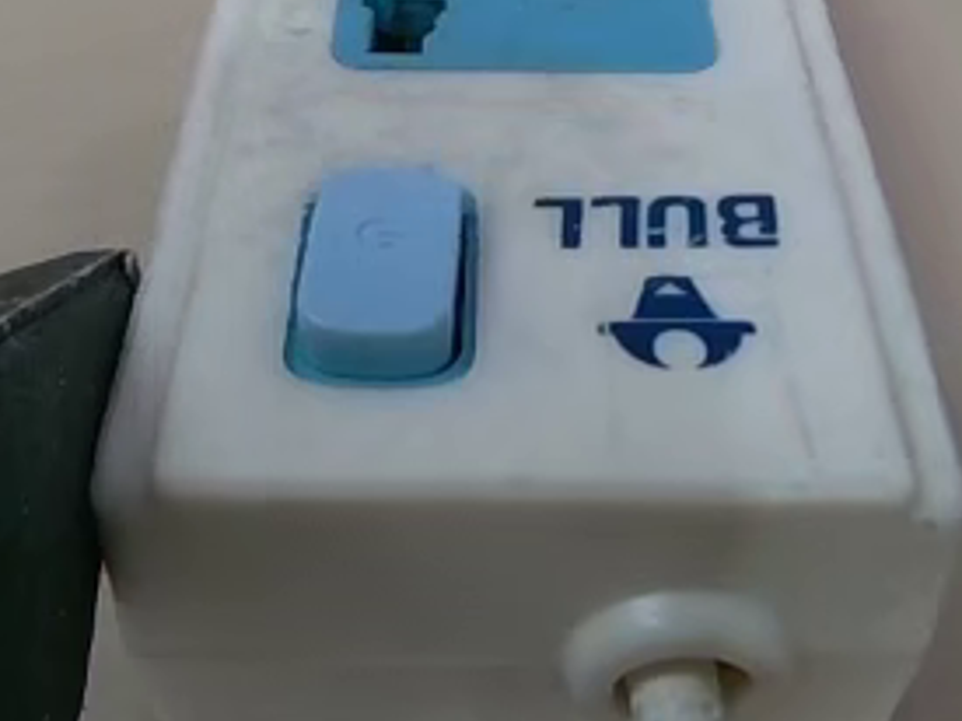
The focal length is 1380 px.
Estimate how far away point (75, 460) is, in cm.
8.4
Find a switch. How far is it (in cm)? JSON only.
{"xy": [383, 274], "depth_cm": 9.1}
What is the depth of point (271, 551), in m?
0.09
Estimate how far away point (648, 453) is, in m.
0.09
